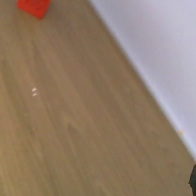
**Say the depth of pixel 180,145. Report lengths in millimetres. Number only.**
541

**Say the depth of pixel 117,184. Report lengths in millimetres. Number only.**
418

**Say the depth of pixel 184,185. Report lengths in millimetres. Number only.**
487

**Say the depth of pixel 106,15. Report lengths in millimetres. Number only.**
669

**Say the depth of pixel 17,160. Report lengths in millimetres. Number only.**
359

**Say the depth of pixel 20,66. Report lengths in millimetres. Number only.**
452

